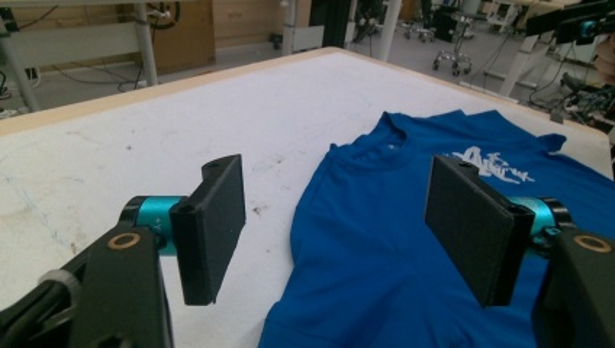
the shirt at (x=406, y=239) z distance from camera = 0.247 m
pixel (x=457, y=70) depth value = 3.016 m
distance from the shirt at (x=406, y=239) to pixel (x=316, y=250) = 0.074 m
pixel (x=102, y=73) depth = 2.092 m
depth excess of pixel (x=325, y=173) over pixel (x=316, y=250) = 0.080 m
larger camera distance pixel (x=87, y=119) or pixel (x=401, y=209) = pixel (x=87, y=119)
